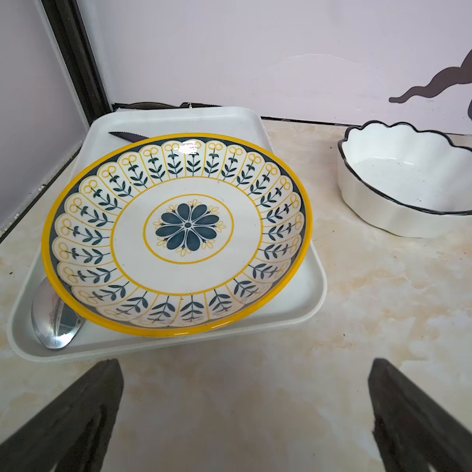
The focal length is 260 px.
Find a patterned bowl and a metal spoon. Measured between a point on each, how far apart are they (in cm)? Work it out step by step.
Patterned bowl: pixel (177, 238), depth ≈ 22.4 cm
Metal spoon: pixel (56, 321), depth ≈ 17.7 cm
Difference across the image ≈ 8.7 cm
Depth difference = 22.4 − 17.7 = 4.7 cm
Total distance = √(difference across the image² + depth difference²) = √(8.7² + 4.7²) = 9.9 cm
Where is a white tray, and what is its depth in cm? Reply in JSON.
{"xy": [297, 302], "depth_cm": 18.9}
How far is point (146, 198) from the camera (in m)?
0.25
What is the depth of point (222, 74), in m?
0.40
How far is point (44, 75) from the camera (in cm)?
35.4
